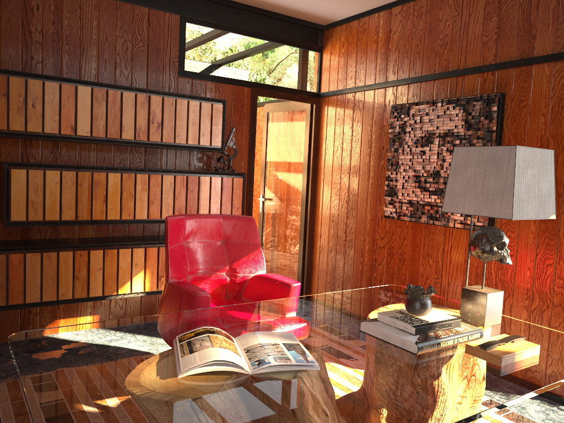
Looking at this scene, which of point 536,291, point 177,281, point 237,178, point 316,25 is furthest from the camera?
point 316,25

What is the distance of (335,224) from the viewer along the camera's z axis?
14.4 ft

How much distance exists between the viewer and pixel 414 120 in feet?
11.6

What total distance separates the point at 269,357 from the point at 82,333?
0.68 meters

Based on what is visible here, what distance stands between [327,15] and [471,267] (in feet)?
7.91

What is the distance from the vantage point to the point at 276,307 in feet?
7.03

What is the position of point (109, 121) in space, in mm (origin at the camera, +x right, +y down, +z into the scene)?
(-1131, -586, 3199)

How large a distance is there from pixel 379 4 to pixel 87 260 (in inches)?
114

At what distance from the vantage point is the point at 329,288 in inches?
175

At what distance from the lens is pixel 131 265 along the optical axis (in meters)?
3.40

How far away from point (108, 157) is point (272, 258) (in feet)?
6.78

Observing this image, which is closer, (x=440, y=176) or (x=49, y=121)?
(x=49, y=121)

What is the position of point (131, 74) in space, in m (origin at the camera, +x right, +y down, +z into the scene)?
(-1.10, -1.00, 3.56)

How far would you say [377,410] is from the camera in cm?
124

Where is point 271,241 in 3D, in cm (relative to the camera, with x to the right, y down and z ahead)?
(-11, 31, 501)

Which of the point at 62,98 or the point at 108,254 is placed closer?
the point at 62,98

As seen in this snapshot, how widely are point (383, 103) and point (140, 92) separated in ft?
6.10

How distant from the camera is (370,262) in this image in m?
4.01

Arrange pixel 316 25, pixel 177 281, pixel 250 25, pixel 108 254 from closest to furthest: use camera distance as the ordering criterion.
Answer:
pixel 177 281 < pixel 108 254 < pixel 250 25 < pixel 316 25

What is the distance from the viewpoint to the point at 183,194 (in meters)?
3.54

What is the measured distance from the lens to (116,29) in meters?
3.47

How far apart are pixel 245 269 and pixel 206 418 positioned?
1.68m
